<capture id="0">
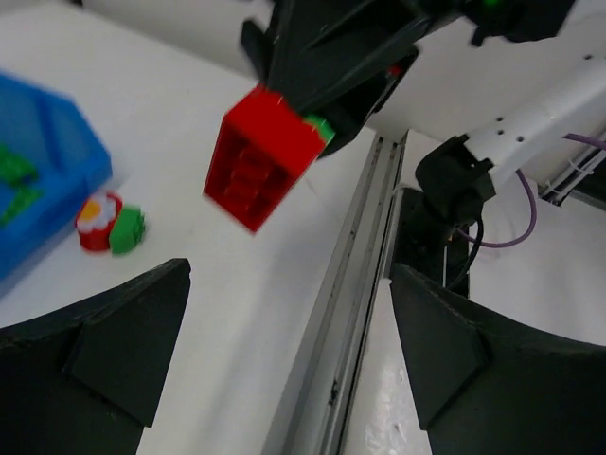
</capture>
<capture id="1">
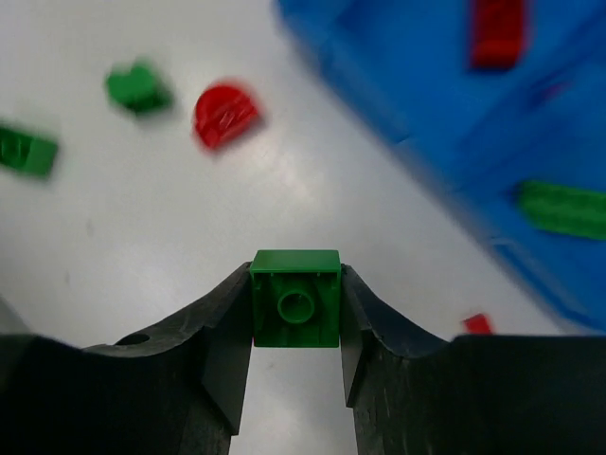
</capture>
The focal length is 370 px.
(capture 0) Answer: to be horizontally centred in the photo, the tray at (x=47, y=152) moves right.
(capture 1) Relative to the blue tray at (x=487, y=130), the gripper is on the left.
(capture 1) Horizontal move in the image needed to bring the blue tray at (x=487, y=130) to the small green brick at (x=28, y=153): left.
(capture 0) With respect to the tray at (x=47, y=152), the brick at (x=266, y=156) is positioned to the right in the frame.
